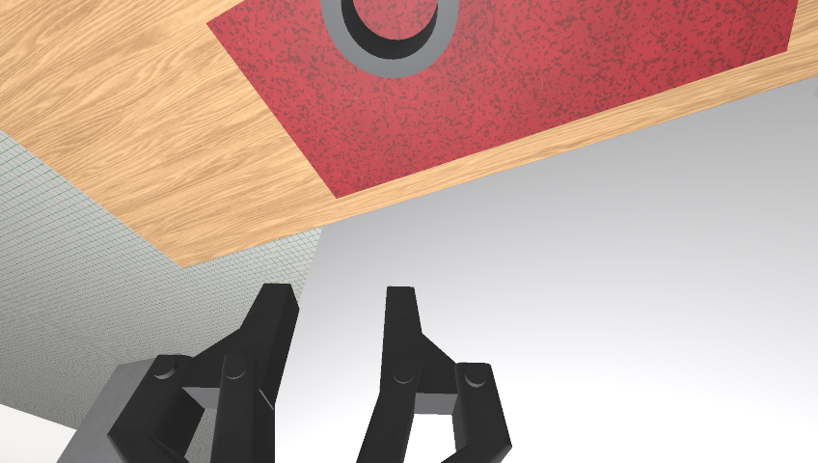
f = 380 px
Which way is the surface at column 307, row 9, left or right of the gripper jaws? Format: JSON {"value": "left"}
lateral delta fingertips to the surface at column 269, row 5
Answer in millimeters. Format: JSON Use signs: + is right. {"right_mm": -114}
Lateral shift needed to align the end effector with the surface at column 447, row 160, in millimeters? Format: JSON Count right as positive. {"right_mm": 58}
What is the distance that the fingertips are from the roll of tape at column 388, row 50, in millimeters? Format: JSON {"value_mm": 295}
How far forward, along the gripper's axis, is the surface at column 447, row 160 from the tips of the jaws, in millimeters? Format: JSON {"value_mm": 316}
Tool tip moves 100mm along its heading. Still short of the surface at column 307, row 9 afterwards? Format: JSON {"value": true}
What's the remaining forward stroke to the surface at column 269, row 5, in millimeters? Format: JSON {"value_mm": 325}
